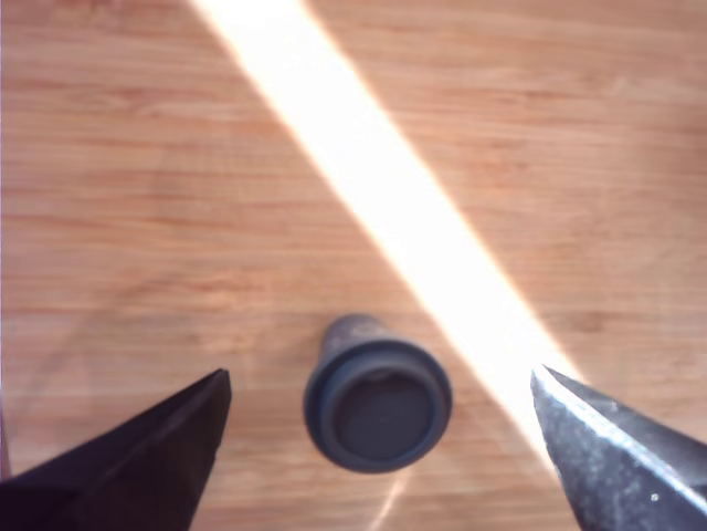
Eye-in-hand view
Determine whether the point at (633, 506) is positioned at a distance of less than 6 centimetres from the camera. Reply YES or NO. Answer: NO
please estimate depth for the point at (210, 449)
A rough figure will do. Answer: 12 centimetres
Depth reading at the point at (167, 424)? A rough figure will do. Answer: 10 centimetres
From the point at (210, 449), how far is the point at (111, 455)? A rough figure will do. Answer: 3 centimetres
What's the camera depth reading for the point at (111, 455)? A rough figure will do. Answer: 9 centimetres
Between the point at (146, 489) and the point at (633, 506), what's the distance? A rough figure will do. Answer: 9 centimetres
